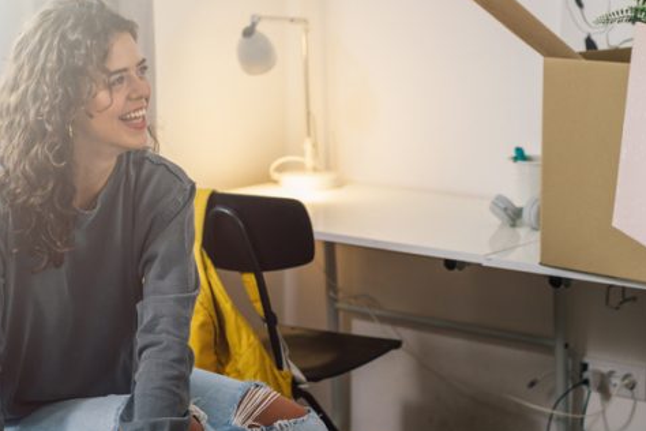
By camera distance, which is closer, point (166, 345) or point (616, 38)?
point (166, 345)

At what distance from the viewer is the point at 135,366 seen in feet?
7.65

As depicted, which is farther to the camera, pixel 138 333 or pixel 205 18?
pixel 205 18

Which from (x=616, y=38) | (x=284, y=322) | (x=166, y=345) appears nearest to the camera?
(x=166, y=345)

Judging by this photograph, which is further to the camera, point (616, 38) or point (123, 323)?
point (616, 38)

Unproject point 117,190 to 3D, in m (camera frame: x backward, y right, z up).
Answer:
(-2.34, -0.31, 0.04)

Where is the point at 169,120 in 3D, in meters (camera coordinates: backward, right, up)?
(-3.56, -0.36, 0.22)

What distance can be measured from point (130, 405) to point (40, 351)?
18 centimetres

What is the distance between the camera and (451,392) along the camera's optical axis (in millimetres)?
3714

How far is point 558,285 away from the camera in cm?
322

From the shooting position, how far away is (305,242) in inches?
122

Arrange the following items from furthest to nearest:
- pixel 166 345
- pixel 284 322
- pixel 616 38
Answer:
pixel 284 322 > pixel 616 38 > pixel 166 345

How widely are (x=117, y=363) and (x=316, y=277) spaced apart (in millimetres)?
1545

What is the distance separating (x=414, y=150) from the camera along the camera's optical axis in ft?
12.2

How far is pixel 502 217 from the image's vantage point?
329 centimetres

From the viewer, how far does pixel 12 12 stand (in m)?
3.03

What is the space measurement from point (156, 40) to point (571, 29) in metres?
0.95

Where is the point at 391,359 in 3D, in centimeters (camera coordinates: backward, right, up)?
(-380, 17, -36)

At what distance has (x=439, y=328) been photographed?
370cm

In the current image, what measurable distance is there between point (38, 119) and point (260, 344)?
0.93 metres

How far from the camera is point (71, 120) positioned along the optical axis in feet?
7.50

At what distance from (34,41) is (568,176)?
1.00 meters

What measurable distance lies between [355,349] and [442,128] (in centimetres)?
70
